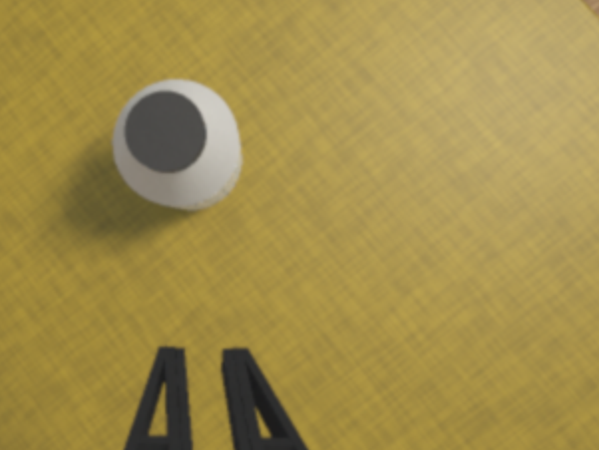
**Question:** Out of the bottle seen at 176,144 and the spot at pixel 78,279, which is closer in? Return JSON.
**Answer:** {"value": "bottle seen at 176,144"}

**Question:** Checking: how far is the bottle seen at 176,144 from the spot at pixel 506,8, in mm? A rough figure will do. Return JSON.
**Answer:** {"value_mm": 218}

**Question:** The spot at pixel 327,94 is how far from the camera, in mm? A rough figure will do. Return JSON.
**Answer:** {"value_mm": 396}

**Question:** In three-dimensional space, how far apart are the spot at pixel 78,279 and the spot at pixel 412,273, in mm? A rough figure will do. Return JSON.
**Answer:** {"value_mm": 175}

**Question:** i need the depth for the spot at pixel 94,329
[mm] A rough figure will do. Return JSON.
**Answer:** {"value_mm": 388}

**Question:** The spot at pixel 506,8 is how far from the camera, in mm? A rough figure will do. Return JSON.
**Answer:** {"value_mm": 402}

